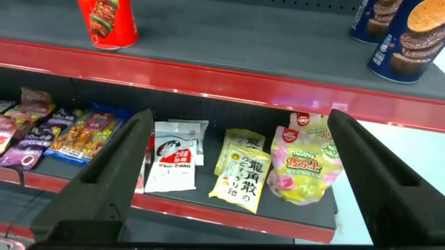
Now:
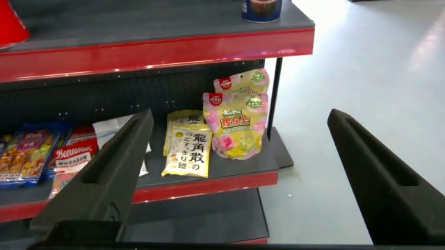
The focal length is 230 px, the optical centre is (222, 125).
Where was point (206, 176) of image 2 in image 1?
[254, 211]
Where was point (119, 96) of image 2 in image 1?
[186, 100]
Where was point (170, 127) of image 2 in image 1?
[226, 145]
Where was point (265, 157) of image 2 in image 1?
[323, 211]
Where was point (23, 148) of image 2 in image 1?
[89, 127]
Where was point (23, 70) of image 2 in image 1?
[125, 75]
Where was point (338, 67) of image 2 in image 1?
hidden
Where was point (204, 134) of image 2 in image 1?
[260, 163]
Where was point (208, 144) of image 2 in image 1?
[263, 176]
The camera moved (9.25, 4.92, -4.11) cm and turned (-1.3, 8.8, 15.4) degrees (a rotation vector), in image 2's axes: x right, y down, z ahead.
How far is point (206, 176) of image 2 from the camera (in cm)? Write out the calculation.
In image 1: (254, 211)
Lens distortion: small
With the camera's turn undone = (254, 211) rotated by (1.3, -8.8, -15.4) degrees = (239, 197)
Shift in x = 239 - 206 = 33 px
Pixels from centre = 239 - 222 = 17 px
Depth = (focal length · move right - pixels from centre · move ahead) / shift = (230 · 9.25 - 17 · (-4.11)) / 33 = (2127.5 - (-69.87)) / 33 = 2197.37 / 33 = 66.6 cm
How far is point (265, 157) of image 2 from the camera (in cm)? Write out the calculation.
In image 1: (323, 211)
Lens distortion: small
With the camera's turn undone = (323, 211) rotated by (1.3, -8.8, -15.4) degrees = (300, 177)
Shift in x = 300 - 265 = 35 px
Pixels from centre = 300 - 222 = 78 px
Depth = (focal length · move right - pixels from centre · move ahead) / shift = (230 · 9.25 - 78 · (-4.11)) / 35 = (2127.5 - (-320.58)) / 35 = 2448.08 / 35 = 69.9 cm
